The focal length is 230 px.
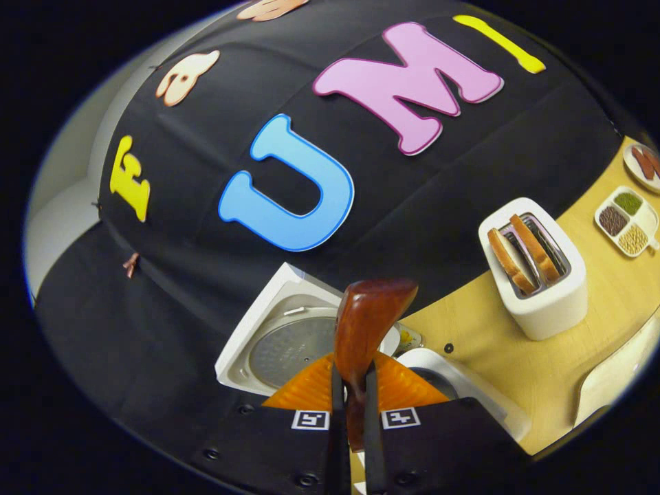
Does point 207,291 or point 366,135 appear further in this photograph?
point 207,291

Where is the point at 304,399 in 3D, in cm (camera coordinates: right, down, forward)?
(-1.4, 7.6, 7.7)

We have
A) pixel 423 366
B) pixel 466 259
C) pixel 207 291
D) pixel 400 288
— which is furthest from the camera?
pixel 207 291

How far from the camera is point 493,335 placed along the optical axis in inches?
12.42

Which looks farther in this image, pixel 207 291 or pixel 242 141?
pixel 207 291

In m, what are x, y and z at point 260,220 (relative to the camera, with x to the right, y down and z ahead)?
(-0.180, -0.080, 0.552)

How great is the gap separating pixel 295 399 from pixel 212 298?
754mm

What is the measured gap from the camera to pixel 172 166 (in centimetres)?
50.5

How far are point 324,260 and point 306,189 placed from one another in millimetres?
219

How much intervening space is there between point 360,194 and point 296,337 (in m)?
0.369

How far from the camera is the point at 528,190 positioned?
36.6cm

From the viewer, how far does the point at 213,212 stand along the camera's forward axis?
1.845 feet

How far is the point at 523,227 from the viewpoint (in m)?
0.199

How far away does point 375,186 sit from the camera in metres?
0.472

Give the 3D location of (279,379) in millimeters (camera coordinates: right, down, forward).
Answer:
(-81, 222, 270)

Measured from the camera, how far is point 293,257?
0.604 metres

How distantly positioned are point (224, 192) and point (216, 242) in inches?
7.11

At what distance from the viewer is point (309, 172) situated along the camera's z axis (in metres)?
0.474

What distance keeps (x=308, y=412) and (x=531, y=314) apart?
28.1cm

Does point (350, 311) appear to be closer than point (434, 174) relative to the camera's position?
Yes

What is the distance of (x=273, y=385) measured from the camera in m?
0.267

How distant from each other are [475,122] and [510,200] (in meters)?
0.235

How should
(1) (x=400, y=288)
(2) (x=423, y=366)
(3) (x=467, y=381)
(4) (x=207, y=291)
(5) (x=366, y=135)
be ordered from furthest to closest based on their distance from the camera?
1. (4) (x=207, y=291)
2. (5) (x=366, y=135)
3. (2) (x=423, y=366)
4. (3) (x=467, y=381)
5. (1) (x=400, y=288)
